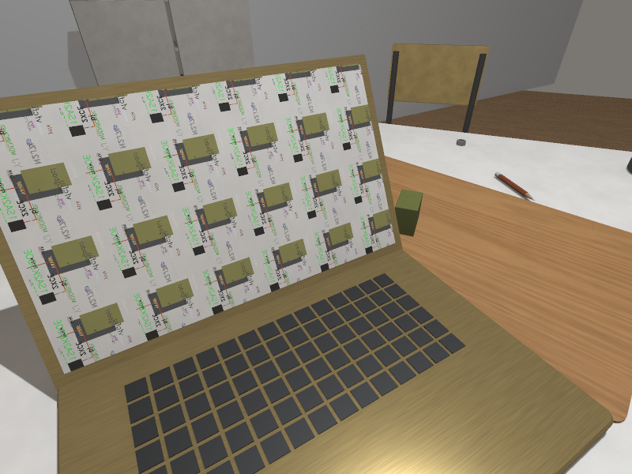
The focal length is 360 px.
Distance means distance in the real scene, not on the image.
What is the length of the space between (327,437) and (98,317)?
8.04 inches

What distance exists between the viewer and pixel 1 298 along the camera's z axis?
0.392 meters

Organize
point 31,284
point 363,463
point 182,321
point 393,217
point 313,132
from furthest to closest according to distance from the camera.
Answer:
point 393,217 → point 313,132 → point 182,321 → point 31,284 → point 363,463

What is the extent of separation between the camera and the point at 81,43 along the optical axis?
202.5 centimetres

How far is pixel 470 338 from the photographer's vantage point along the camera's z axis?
32.5cm

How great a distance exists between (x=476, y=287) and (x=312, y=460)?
25.0 cm

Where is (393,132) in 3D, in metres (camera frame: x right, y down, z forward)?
(0.168, -0.228, 0.794)

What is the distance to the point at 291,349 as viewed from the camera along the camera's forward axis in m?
0.317

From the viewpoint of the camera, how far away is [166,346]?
1.054ft

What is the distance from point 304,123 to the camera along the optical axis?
0.363 metres

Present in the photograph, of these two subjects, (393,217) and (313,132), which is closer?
(313,132)

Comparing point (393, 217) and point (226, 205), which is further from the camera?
point (393, 217)

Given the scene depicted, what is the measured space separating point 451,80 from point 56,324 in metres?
1.832

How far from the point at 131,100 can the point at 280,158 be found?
0.134 metres

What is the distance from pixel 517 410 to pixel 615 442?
7.2cm

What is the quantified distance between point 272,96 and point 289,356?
23.9 centimetres

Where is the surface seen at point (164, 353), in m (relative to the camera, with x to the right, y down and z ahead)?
(-0.131, 0.101, 0.315)

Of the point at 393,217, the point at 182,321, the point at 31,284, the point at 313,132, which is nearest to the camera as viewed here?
the point at 31,284

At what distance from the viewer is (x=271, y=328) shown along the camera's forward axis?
1.101 ft

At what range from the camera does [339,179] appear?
386mm

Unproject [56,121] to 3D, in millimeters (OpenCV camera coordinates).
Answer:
(-195, -87, 273)

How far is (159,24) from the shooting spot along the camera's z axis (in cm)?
154.8
